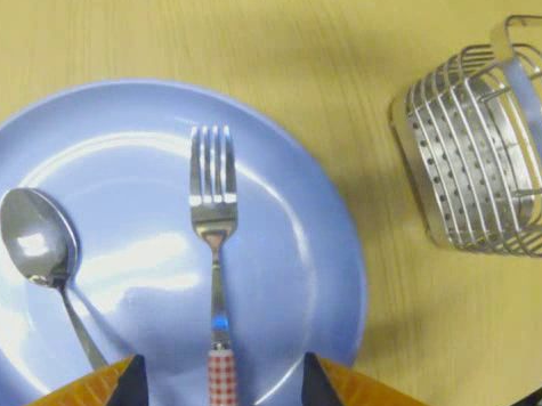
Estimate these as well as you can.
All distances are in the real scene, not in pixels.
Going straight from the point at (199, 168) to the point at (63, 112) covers 7.1 cm.
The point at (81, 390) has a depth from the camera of 9.9 cm.
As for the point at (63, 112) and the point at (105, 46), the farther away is the point at (105, 46).
